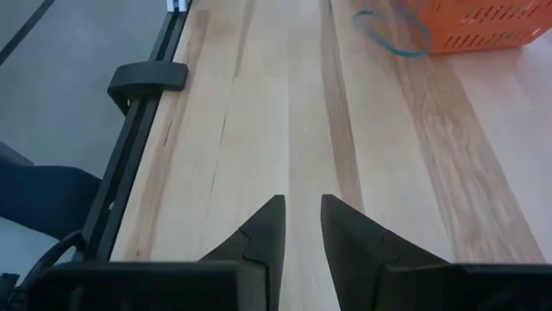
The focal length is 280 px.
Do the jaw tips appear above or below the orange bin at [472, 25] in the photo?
Below

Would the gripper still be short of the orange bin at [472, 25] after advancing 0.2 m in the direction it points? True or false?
False

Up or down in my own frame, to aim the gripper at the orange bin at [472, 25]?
Up

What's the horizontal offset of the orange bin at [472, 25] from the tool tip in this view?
Right 0.132 m

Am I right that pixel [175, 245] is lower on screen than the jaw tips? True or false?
True

